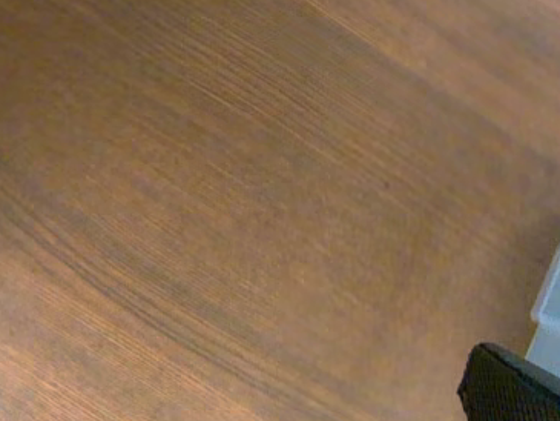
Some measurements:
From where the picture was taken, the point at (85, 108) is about 35 cm away.
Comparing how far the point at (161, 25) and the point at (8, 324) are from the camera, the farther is the point at (161, 25).
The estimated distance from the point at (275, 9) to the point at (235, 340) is 25 cm.
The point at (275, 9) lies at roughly 39 cm from the camera.
